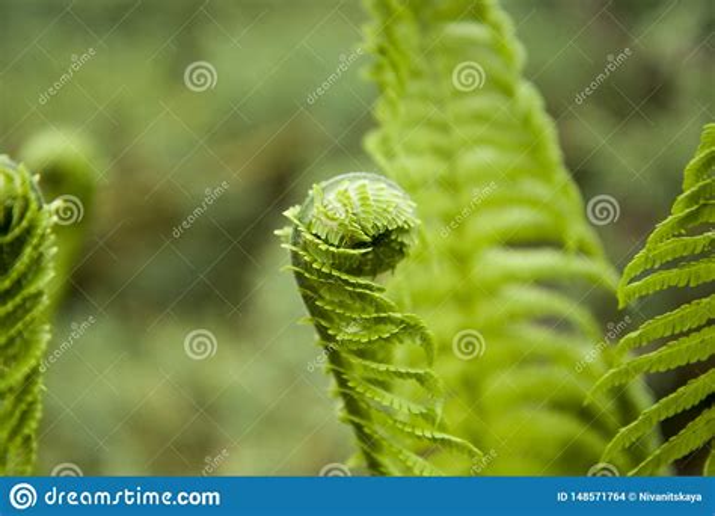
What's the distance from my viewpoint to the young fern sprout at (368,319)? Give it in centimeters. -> 55.6 centimeters
